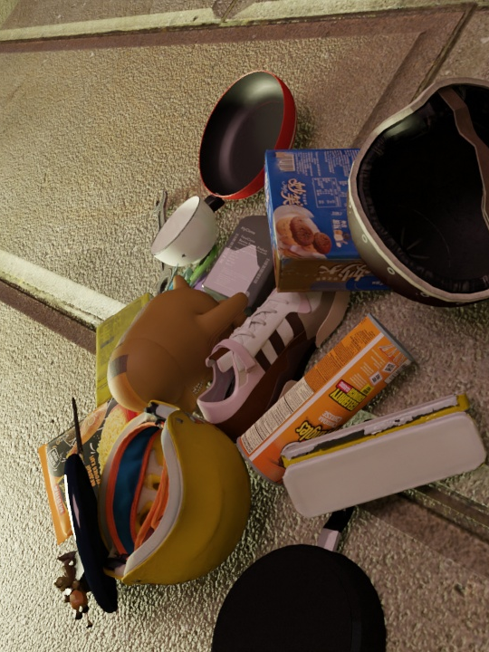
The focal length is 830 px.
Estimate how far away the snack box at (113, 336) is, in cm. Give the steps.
Edges: (140, 295), (96, 405)
True size ≈ 18.4 cm
Size in the image = √((140 - 96)² + (405 - 295)²) = 118 px
Depth = focal length × true size / size in the image = 830 × 18.4 / 118 = 129.4 cm
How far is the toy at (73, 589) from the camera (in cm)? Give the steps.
Edges: (59, 555), (82, 618)
True size ≈ 8.7 cm
Size in the image = √((82 - 59)² + (618 - 555)²) = 67 px
Depth = focal length × true size / size in the image = 830 × 8.7 / 67 = 107.8 cm
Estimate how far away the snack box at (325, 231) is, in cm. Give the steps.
Edges: (325, 149), (325, 291)
True size ≈ 18.2 cm
Size in the image = 291 - 149 = 142 px
Depth = focal length × true size / size in the image = 830 × 18.2 / 142 = 106.4 cm
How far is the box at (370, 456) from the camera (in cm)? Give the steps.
Edges: (284, 488), (478, 428)
True size ≈ 21.5 cm
Size in the image = √((478 - 284)² + (488 - 428)²) = 203 px
Depth = focal length × true size / size in the image = 830 × 21.5 / 203 = 87.9 cm
